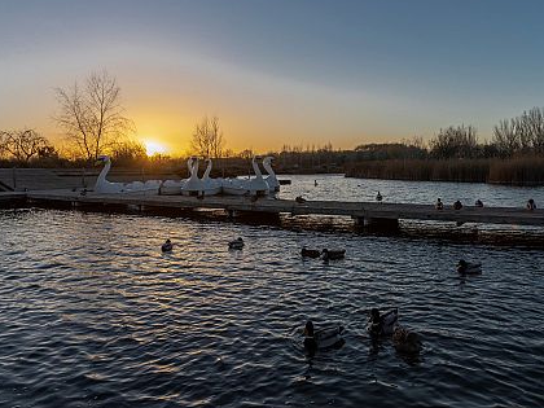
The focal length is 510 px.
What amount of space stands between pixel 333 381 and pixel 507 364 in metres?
2.65

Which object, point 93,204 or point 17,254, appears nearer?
point 17,254

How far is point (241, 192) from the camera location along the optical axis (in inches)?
1278

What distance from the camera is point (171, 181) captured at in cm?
3381

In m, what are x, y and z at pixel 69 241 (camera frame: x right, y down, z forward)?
(-7.63, 1.43, 19.39)

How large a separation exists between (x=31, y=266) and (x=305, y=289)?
328 inches

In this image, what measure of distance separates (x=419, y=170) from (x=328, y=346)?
57285mm

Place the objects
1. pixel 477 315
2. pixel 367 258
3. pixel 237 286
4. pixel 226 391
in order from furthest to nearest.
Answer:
pixel 367 258 > pixel 237 286 > pixel 477 315 > pixel 226 391

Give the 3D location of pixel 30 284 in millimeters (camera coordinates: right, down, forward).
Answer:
(-5969, 1998, 12729)

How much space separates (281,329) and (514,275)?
737cm

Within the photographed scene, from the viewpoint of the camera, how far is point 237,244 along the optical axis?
17.0m

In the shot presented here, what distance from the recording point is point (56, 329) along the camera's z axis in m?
9.24

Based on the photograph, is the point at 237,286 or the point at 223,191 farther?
the point at 223,191

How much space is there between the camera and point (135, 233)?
70.1ft

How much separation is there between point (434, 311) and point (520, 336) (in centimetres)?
177

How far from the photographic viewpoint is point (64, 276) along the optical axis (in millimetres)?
13607

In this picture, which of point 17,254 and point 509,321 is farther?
point 17,254

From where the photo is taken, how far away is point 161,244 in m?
18.7

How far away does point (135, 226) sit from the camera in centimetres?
2393

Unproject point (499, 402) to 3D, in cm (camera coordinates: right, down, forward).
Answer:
(287, 251, 625)

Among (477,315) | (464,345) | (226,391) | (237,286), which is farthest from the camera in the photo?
(237,286)

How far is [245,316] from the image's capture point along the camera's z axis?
384 inches

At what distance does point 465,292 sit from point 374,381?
5.34 meters
